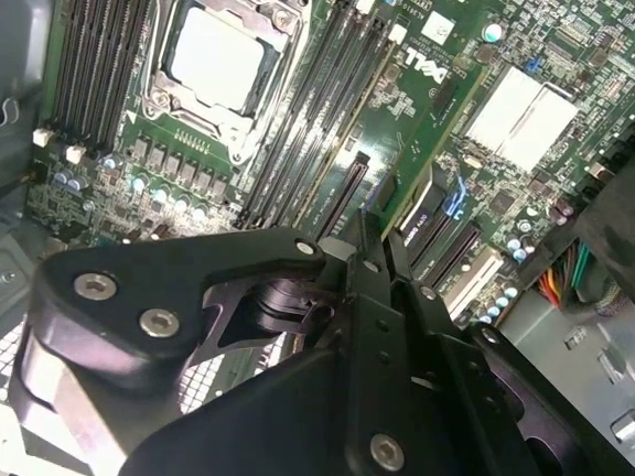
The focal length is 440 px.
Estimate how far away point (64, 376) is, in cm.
6.9
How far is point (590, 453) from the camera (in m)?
0.09
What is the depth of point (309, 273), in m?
0.12
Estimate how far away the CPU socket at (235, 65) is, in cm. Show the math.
Physical span ~ 6.9 cm
Edge pixels: (163, 32), (284, 88)
Span in pixels = sqrt((284 - 163)**2 + (88 - 32)**2) = 133 px
Depth = focal length * physical span / span in pixels = 440 * 6.9 / 133 = 22.8 cm
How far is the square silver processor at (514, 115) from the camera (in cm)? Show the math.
Physical span ~ 4.3 cm
Edge pixels: (488, 99), (554, 142)
Span in pixels = sqrt((554 - 488)**2 + (142 - 99)**2) = 79 px
Depth = focal length * physical span / span in pixels = 440 * 4.3 / 79 = 23.9 cm
